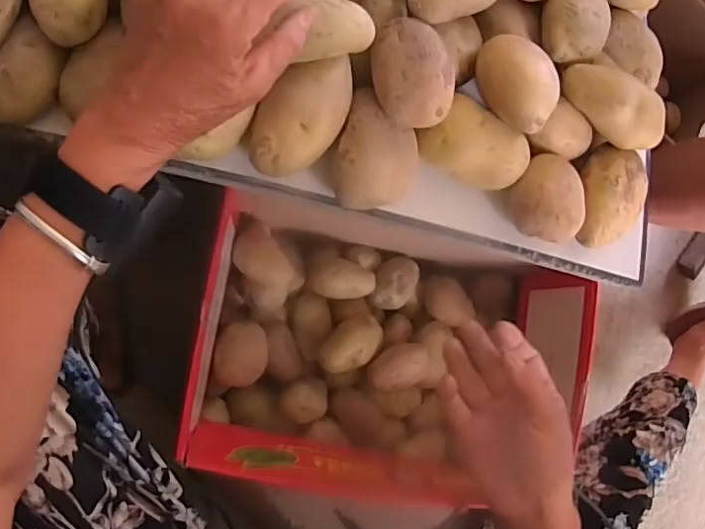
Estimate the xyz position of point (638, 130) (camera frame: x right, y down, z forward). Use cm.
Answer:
(20.2, -9.3, 38.8)

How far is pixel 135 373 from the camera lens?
0.693m

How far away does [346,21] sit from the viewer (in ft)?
1.060

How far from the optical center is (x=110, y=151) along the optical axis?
0.264 m

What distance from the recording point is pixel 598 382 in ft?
2.960

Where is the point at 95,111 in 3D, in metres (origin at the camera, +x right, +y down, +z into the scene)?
(-0.122, -0.074, 0.268)

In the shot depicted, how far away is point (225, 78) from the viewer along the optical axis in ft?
0.874

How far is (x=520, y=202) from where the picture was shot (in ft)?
1.285

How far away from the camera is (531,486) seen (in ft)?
1.114

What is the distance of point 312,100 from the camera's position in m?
0.349

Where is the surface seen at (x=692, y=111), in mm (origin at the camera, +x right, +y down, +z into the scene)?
(537, -236, 829)

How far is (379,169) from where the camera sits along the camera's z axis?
1.182 ft
